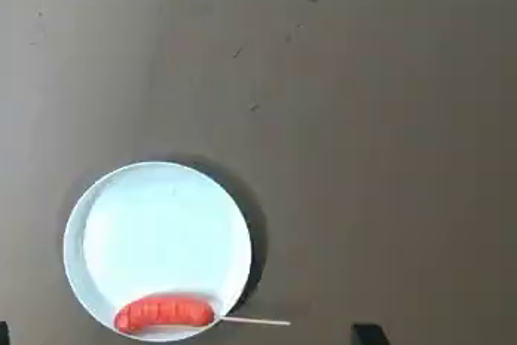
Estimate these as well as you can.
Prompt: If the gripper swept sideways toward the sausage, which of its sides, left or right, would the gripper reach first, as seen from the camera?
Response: Right

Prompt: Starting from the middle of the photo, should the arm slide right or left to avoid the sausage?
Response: Right

